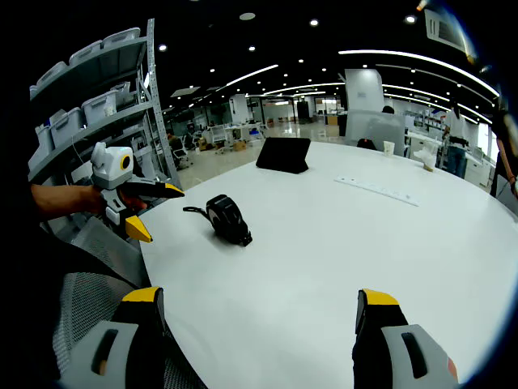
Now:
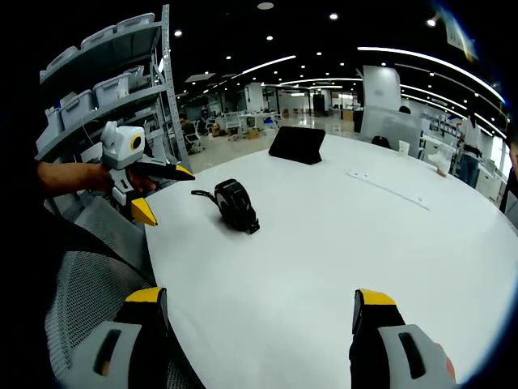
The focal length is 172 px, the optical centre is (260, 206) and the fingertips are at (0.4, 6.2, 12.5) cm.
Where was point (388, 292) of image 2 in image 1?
[390, 293]
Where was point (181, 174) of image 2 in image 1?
[171, 192]
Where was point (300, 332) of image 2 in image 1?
[300, 336]
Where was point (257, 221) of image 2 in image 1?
[249, 233]
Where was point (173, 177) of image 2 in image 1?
[163, 196]
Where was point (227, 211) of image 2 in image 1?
[219, 226]
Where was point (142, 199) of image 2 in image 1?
[135, 217]
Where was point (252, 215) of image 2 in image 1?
[244, 229]
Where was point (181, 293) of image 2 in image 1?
[181, 306]
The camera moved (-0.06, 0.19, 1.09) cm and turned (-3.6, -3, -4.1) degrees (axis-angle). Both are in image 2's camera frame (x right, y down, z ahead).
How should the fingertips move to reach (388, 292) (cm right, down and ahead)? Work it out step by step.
In image 1: (390, 293)
Lens distortion: too large to triangulate
Estimated depth ≈ 17.4 cm
Right of the camera ≈ 18.4 cm
Down from the camera ≈ 12.5 cm
Offset = (right, down, depth) - fingertips = (18.4, 12.5, 17.4) - (0.4, 6.2, 12.5) = (18.0, 6.3, 4.9) cm
Between the fingers? no
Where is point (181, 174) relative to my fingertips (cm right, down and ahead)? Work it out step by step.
In image 1: (171, 192)
Lens distortion: small
Without the rotation = (171, 192) rotated by (3.6, 3, 4.1) degrees = (183, 176)
Shift in x = 183 - 181 = 2 px, too small to triangulate
Estimated depth ≈ 28.7 cm
Right of the camera ≈ -14.5 cm
Down from the camera ≈ -5.8 cm
Offset = (right, down, depth) - fingertips = (-14.5, -5.8, 28.7) - (0.4, 6.2, 12.5) = (-14.9, -12.0, 16.2) cm
Between the fingers? no
